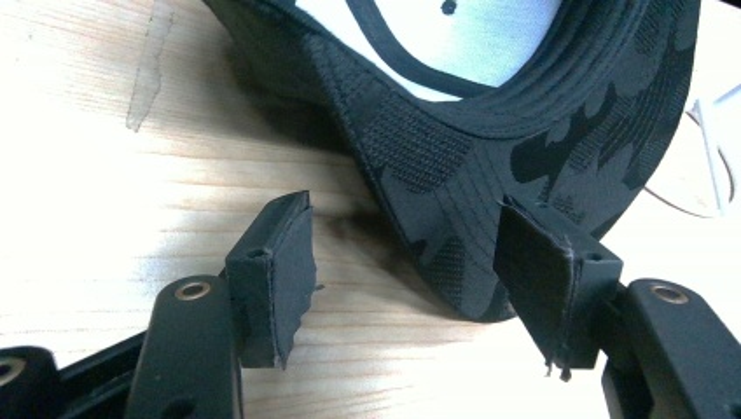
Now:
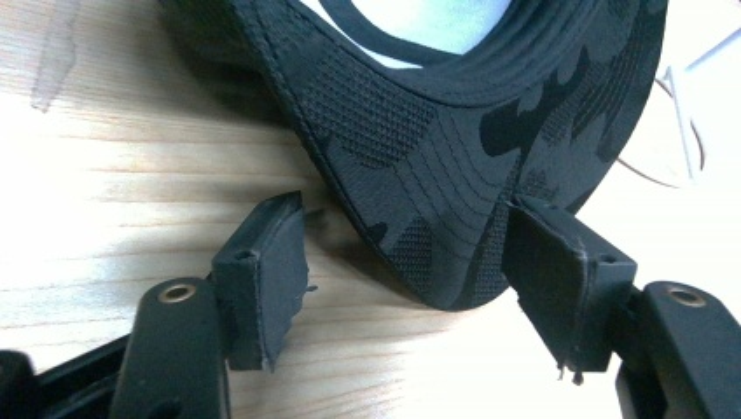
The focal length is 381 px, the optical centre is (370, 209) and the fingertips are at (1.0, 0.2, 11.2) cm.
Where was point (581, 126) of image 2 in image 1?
[608, 155]
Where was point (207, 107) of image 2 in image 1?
[266, 130]
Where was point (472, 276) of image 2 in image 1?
[501, 291]
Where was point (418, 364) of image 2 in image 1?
[432, 368]
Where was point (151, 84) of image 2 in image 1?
[220, 109]
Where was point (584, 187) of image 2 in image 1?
[610, 213]
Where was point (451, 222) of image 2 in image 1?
[482, 241]
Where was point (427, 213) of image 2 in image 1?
[461, 233]
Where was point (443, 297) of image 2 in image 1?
[473, 309]
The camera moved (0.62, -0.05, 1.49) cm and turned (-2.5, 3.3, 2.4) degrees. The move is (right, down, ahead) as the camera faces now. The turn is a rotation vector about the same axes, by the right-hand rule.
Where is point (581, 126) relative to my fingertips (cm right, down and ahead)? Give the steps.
Same point in image 1: (608, 155)
Lens distortion: small
With the camera's turn undone = (608, 155) rotated by (2.5, -3.3, -2.4) degrees = (577, 131)
Disparity in y = 131 - 126 = 5 px, too small to triangulate
Depth ≈ 15.3 cm
Right of the camera = (x - centre x) * depth / focal length = (581 - 370) * 15.3 / 381 = 8.5 cm
Down from the camera = (y - centre y) * depth / focal length = (126 - 209) * 15.3 / 381 = -3.3 cm
From the fingertips = (right, down, depth) - fingertips = (8.5, -3.3, 15.3) - (1.0, 0.2, 11.2) = (7.5, -3.5, 4.1) cm
Between the fingers? no
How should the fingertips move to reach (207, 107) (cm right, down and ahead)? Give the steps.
Same point in image 1: (266, 130)
Lens distortion: small
With the camera's turn undone = (266, 130) rotated by (2.5, -3.3, -2.4) degrees = (237, 116)
Disparity in x = 237 - 207 = 30 px
Pixels from centre = 237 - 370 = -133 px
Depth = (focal length * move right - pixels from centre * move ahead) / disparity = (381 * 0.62 - (-133) * 1.49) / 30 = (236.22 - (-198.17)) / 30 = 434.39 / 30 = 14.5 cm
Right of the camera = (x - centre x) * depth / focal length = (207 - 370) * 14.5 / 381 = -6.2 cm
Down from the camera = (y - centre y) * depth / focal length = (107 - 209) * 14.5 / 381 = -3.9 cm
From the fingertips = (right, down, depth) - fingertips = (-6.2, -3.9, 14.5) - (1.0, 0.2, 11.2) = (-7.2, -4.1, 3.3) cm
Between the fingers? no
